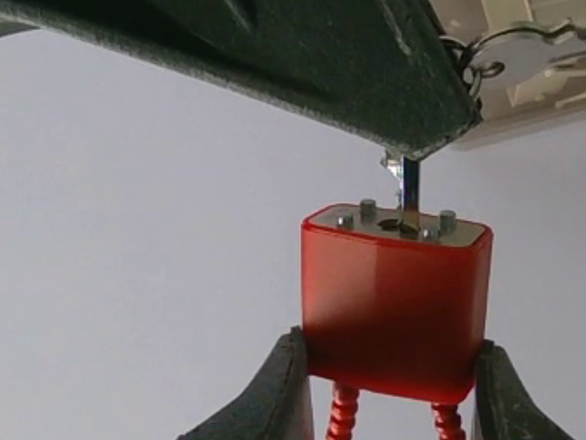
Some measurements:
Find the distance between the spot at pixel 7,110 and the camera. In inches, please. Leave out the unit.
30.7
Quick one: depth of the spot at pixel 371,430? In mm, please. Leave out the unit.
688
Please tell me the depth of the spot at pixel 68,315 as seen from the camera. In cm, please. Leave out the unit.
73.0
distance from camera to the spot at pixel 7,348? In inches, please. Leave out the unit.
28.9
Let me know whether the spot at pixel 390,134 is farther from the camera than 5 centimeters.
Yep.
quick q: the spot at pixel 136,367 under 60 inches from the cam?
Yep.
